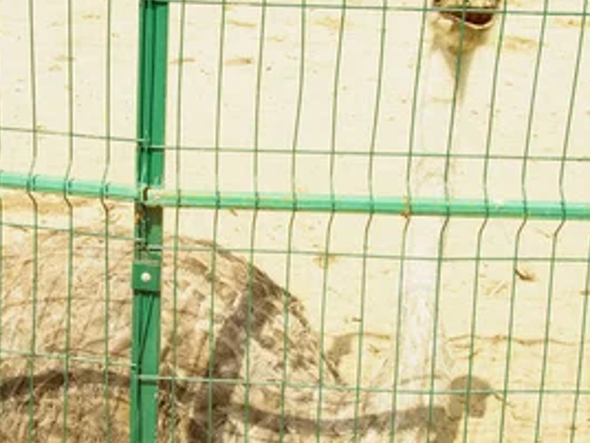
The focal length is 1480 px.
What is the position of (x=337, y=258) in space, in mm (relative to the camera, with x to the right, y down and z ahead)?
(189, 166, 6643)

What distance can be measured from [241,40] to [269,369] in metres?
5.70

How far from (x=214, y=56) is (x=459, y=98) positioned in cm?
545

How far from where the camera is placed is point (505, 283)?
667 cm

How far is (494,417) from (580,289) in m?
1.32

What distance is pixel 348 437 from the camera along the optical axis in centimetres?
432

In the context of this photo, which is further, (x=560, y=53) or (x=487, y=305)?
(x=560, y=53)

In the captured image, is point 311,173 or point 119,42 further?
point 119,42

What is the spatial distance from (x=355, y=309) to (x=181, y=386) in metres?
2.06

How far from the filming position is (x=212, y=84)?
903 centimetres

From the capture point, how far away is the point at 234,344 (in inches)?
174

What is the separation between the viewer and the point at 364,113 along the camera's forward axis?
341 inches

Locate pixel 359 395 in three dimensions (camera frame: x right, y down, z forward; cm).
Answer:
(19, 50, 431)

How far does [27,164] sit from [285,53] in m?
2.72

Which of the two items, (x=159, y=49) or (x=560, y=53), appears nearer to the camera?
(x=159, y=49)

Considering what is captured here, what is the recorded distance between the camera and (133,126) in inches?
322

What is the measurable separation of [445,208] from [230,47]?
6.13 m

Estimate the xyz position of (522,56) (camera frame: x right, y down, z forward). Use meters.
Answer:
(1.52, -1.10, 10.06)

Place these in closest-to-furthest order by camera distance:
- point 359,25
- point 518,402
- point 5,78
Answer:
point 518,402, point 5,78, point 359,25

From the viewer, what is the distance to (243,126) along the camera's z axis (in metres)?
8.44

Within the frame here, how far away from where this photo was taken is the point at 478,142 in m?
8.01

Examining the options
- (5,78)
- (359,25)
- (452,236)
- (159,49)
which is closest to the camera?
(159,49)

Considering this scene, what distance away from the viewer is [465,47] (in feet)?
13.5
